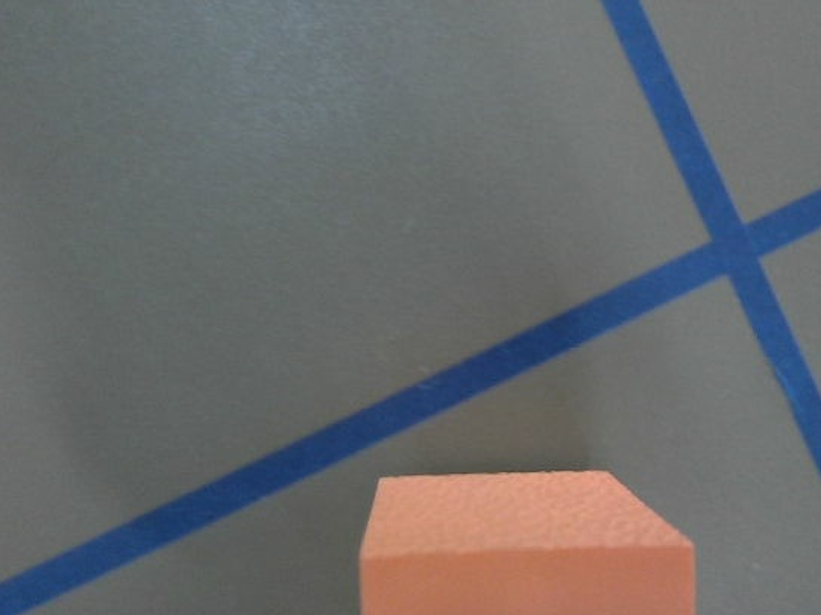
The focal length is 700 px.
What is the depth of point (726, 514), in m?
0.216
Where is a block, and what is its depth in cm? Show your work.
Location: (509, 580)
Edge pixels: (361, 580), (694, 580)
Apparent size = 694 - 361 = 333 px
Actual size ≈ 6.4 cm
Depth = focal length * actual size / apparent size = 700 * 6.4 / 333 = 13.5 cm
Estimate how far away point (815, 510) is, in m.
0.216
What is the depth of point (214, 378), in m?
0.213
